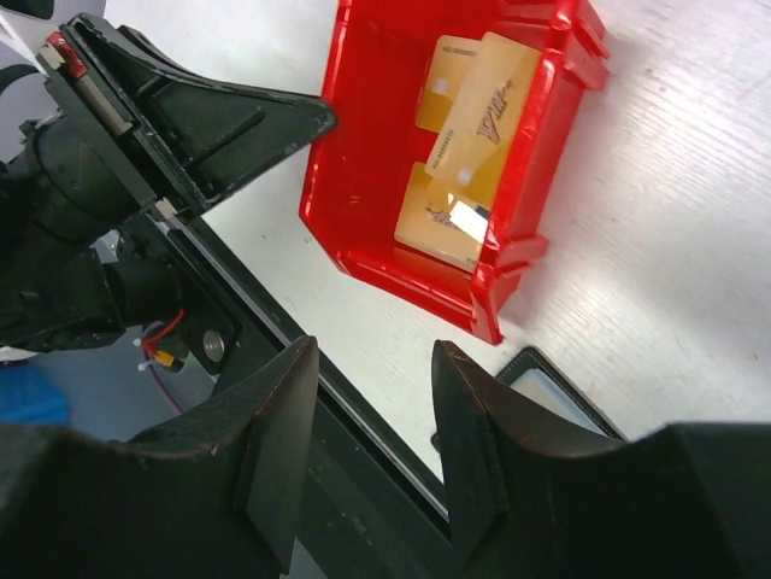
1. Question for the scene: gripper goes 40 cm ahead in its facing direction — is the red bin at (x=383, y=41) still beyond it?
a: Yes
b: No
b
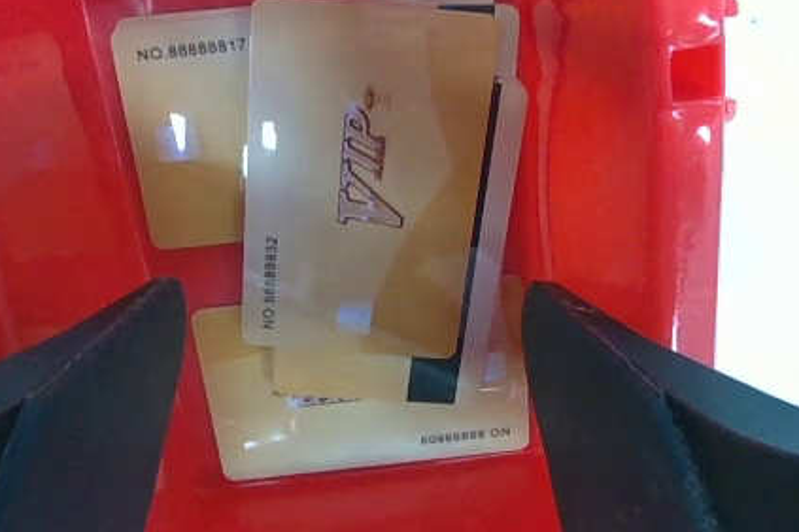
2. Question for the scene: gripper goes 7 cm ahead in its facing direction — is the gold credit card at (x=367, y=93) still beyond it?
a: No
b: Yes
a
